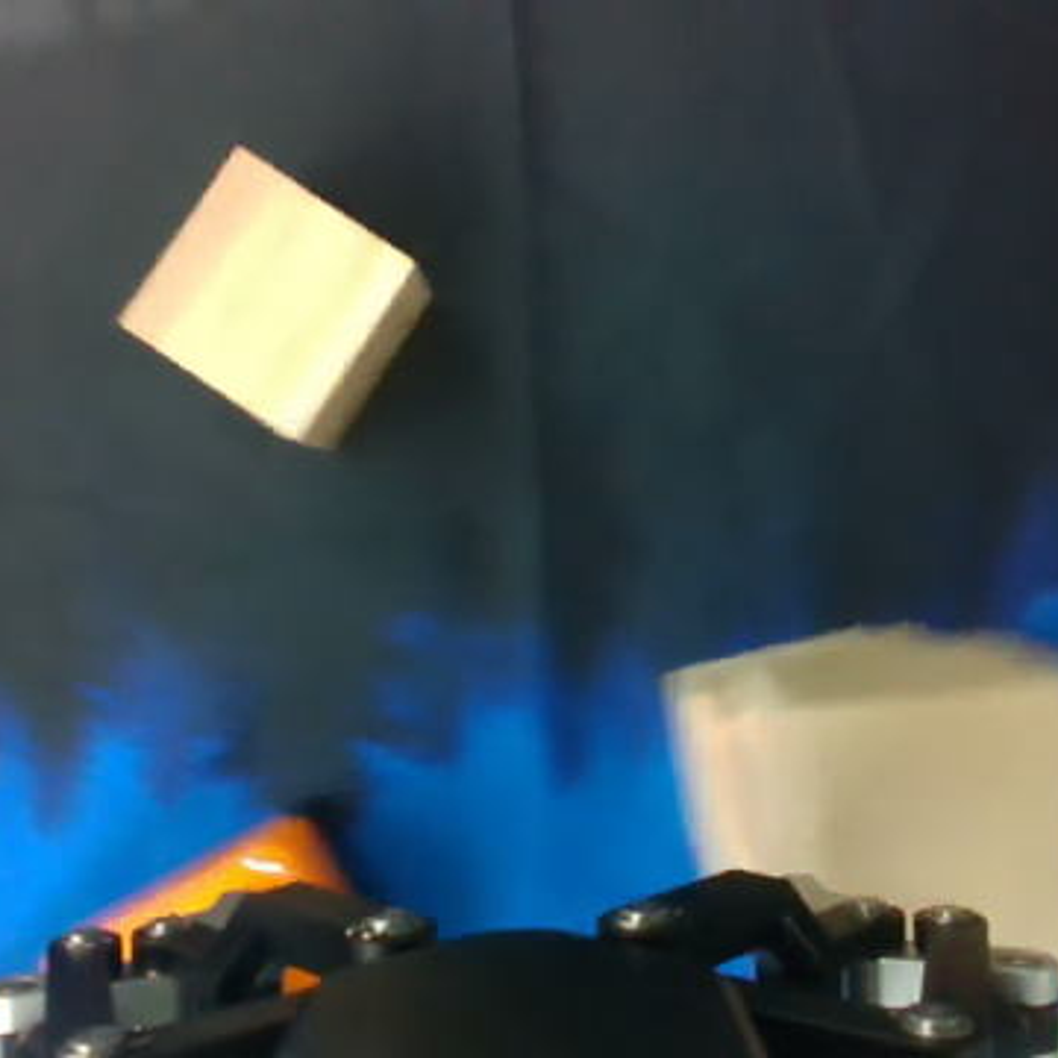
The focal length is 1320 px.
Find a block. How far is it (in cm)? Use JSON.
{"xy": [280, 298], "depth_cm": 37.5}
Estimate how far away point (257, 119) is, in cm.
43.1
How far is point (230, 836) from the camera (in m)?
0.44
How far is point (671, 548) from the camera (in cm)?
43.6
